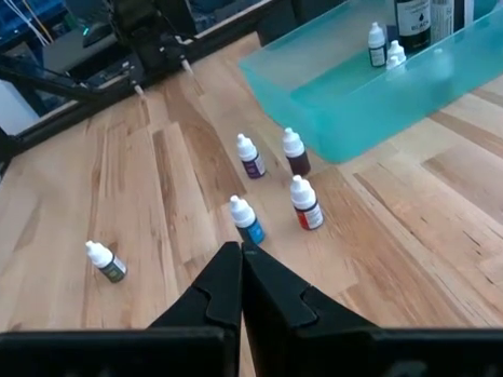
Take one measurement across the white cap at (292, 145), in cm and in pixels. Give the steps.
Real size ≈ 2.6 cm
Edges: (285, 130), (298, 156)
Size in the image = sqrt((298 - 285)^2 + (156 - 130)^2) = 29 px
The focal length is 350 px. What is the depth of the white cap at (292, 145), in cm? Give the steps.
Distance = focal length * real size / size in the image = 350 * 2.6 / 29 = 31.4 cm
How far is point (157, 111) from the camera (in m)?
0.60
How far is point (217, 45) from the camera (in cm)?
70.8
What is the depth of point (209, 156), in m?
0.42
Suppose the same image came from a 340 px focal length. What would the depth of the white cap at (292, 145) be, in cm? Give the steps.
Distance = focal length * real size / size in the image = 340 * 2.6 / 29 = 30.5 cm
